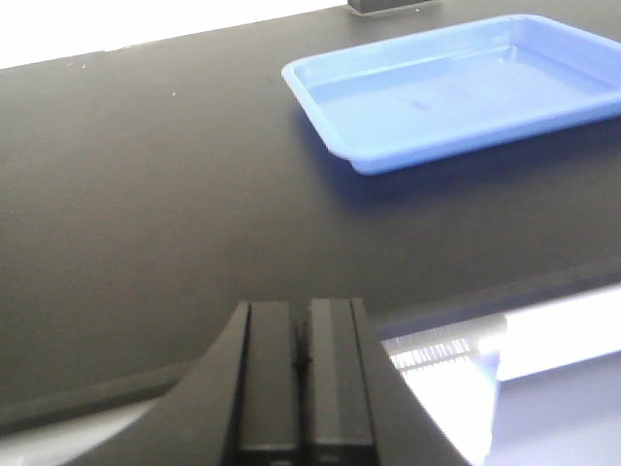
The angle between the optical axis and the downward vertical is 51 deg.
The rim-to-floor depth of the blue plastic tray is 33 mm.
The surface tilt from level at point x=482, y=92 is 1 deg.
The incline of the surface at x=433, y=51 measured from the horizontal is 71 deg.
